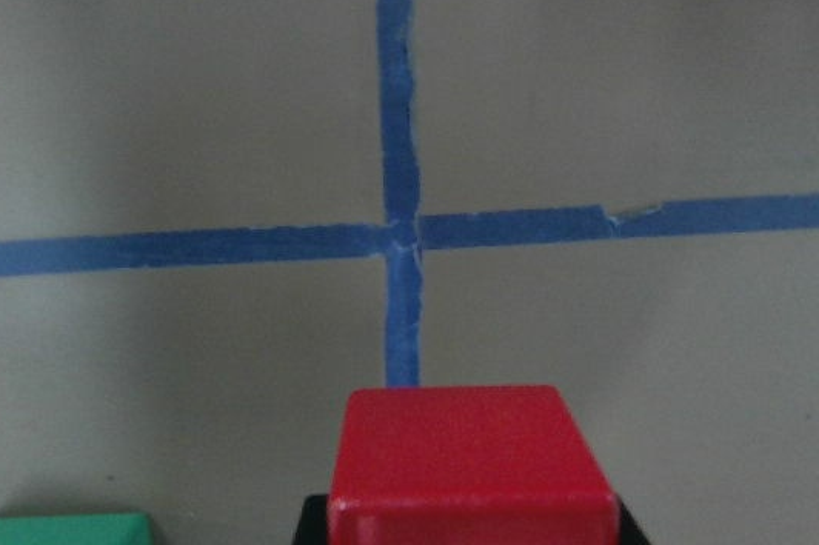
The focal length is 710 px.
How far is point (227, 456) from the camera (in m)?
0.212
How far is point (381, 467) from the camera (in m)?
0.129
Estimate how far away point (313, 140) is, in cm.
18.6
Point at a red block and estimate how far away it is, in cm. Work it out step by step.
Location: (473, 508)
Edges: (330, 514), (618, 514)
Size in pixels = 618 - 330 = 288 px
True size: about 4.9 cm
Distance from the camera = focal length * true size / size in pixels = 710 * 4.9 / 288 = 12.1 cm
